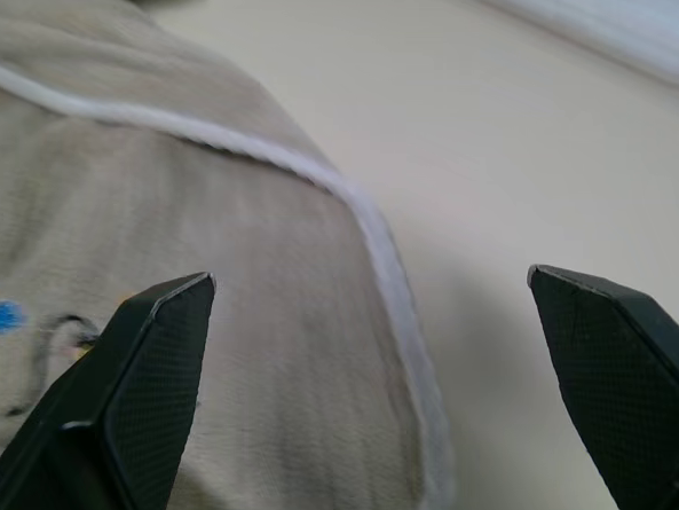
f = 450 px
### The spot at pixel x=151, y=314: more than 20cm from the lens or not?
no

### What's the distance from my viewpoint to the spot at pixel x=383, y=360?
approximately 14.8cm

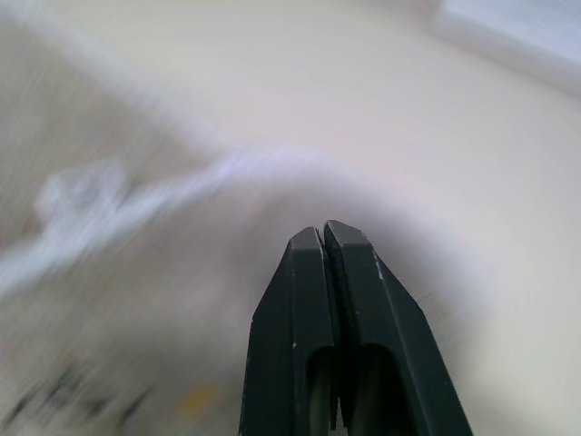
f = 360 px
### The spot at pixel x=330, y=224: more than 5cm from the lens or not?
yes

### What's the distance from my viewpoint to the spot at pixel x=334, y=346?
approximately 5.8cm

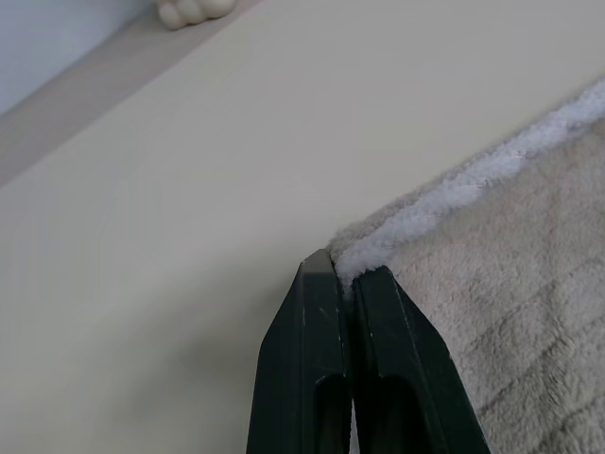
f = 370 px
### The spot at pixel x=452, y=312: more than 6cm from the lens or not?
yes

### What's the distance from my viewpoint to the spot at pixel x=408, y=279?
approximately 9.6cm

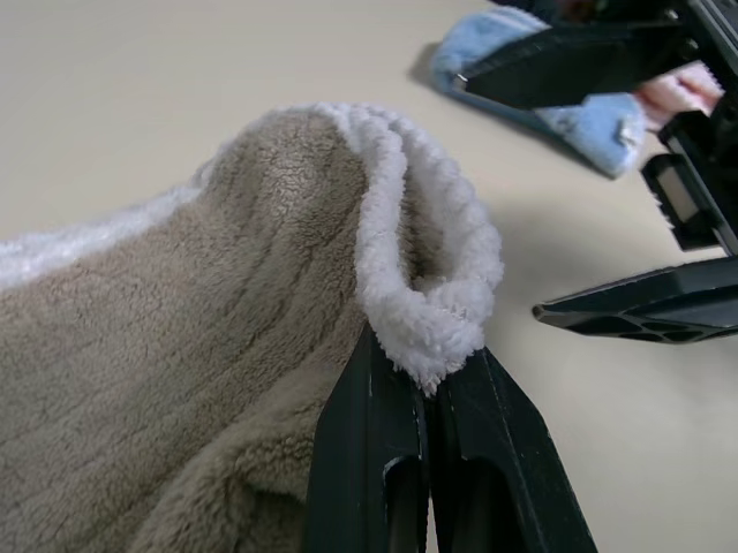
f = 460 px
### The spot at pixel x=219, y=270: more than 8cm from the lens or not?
yes

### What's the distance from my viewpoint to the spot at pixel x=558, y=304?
approximately 11.0cm

